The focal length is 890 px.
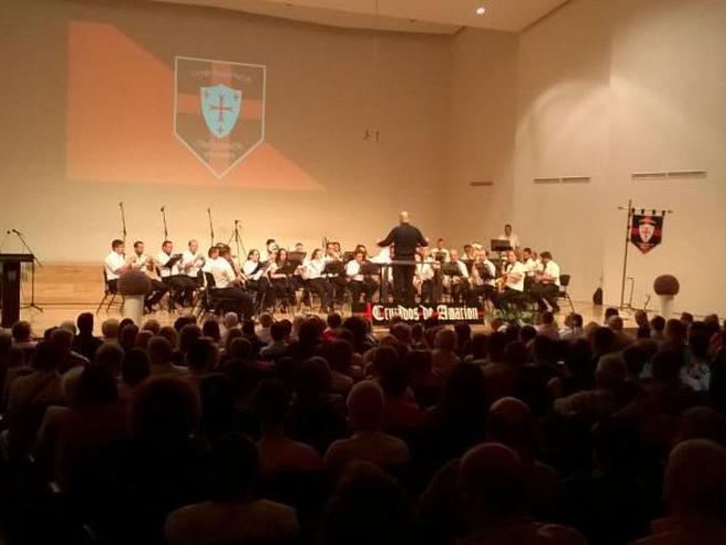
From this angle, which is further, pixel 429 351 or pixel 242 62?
pixel 242 62

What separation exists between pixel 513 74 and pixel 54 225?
9915mm

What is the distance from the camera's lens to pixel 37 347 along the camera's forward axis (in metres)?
5.13

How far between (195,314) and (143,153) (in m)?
5.39

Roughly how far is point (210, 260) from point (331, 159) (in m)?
6.52

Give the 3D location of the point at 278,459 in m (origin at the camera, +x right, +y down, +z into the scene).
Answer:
(-0.34, 0.75, 3.59)

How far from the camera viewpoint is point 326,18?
19.3 metres

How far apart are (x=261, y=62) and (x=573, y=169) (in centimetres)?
689

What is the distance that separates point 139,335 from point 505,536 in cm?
470

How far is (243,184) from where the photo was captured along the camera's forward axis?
61.8 feet

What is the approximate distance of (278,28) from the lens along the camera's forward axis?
19108 millimetres

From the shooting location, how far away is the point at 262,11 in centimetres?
1870

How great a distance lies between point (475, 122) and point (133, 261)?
916 cm

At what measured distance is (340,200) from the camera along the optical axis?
65.4 feet

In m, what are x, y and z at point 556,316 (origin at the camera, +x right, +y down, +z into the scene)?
(3.20, 0.73, 14.80)

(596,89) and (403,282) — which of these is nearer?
(403,282)

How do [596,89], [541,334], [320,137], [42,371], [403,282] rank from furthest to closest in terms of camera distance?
[320,137], [596,89], [403,282], [541,334], [42,371]

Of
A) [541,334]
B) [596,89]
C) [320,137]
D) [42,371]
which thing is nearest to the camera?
[42,371]

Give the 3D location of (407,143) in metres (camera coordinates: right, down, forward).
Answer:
(1.03, -2.97, 20.61)

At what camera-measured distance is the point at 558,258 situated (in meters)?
17.7

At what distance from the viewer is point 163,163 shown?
59.2 feet

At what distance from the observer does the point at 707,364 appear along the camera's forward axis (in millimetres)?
6412

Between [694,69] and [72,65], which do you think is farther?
[72,65]
